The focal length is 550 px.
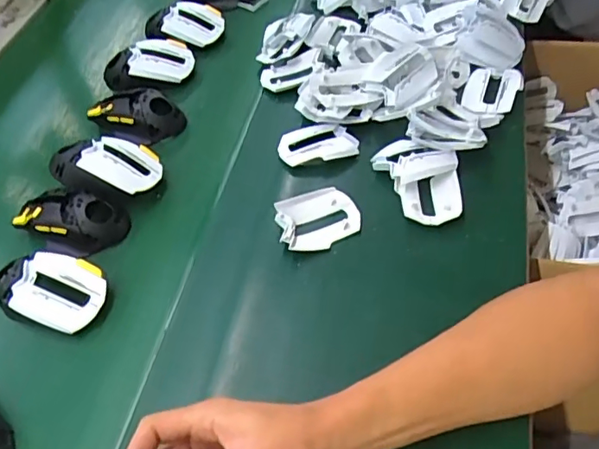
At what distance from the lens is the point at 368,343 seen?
0.49 m

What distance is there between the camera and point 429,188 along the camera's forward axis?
0.53 m

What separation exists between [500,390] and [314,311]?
17.3cm

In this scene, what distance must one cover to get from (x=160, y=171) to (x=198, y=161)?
53 millimetres

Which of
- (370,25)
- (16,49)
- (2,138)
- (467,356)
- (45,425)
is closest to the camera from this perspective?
(467,356)

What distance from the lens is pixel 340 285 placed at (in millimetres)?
497

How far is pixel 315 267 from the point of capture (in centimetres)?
50.0

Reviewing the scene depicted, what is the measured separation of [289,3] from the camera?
829mm

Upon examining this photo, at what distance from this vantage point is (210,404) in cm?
35.0

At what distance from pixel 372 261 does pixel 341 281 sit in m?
0.03

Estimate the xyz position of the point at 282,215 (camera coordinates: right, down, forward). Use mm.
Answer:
(-17, -8, 520)

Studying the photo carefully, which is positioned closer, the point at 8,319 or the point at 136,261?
the point at 8,319

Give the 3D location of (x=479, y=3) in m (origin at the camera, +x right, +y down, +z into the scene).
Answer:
(0.215, -0.263, 0.653)

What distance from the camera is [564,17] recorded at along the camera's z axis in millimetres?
783

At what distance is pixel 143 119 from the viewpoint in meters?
0.62

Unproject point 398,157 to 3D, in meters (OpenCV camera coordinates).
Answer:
(0.099, -0.066, 0.545)

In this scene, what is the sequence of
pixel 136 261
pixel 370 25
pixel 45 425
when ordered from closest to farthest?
1. pixel 45 425
2. pixel 136 261
3. pixel 370 25

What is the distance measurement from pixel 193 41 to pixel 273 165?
10.00 inches

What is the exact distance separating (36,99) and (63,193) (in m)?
0.54

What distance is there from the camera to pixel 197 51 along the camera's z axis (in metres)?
0.72

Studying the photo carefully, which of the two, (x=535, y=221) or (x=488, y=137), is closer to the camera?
(x=488, y=137)

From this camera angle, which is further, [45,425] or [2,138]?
[2,138]

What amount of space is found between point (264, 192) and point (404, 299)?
17.7 centimetres
